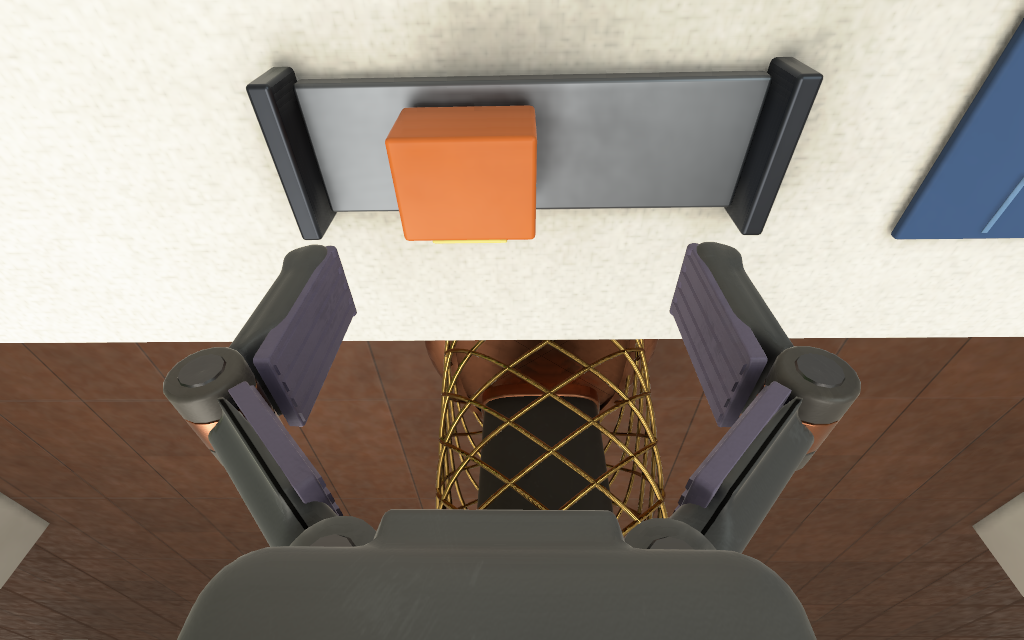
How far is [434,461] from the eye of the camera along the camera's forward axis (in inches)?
69.59

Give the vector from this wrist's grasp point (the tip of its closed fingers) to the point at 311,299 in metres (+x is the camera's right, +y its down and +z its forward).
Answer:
(-0.049, 0.007, -0.022)

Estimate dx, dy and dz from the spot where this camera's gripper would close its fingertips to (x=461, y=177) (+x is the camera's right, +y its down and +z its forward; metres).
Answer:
(-0.019, -0.042, 0.041)

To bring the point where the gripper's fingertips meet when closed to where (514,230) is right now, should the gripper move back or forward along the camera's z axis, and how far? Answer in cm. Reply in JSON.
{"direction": "forward", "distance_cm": 5.6}

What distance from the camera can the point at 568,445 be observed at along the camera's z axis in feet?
3.334

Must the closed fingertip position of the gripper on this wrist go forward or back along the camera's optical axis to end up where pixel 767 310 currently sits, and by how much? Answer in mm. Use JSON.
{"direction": "back", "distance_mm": 30}

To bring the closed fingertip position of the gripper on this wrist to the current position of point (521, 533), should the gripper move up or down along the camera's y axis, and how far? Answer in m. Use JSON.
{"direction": "down", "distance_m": 0.040}

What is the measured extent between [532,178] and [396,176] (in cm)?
5.2

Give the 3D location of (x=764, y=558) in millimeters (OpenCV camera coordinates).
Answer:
(1293, 1222, 2364)

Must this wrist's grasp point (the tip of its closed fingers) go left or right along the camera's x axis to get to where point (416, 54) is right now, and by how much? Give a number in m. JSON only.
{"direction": "left", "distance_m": 0.039}

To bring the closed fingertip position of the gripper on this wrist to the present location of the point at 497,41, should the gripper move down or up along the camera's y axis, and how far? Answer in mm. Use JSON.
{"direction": "up", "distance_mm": 101}

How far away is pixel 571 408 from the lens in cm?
73.7

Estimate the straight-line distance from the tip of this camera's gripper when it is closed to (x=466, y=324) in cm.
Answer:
16.2

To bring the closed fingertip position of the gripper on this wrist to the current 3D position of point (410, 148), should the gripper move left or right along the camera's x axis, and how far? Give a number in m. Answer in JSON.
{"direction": "left", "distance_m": 0.037}

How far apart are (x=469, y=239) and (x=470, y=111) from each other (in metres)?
0.051

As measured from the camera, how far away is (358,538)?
6.8 cm

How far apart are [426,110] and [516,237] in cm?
6.3

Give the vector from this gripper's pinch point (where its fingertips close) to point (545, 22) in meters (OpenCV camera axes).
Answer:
(0.014, -0.106, 0.047)

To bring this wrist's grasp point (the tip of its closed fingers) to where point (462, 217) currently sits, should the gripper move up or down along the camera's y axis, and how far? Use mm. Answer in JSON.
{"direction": "up", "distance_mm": 29}

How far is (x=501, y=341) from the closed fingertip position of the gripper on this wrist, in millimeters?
908
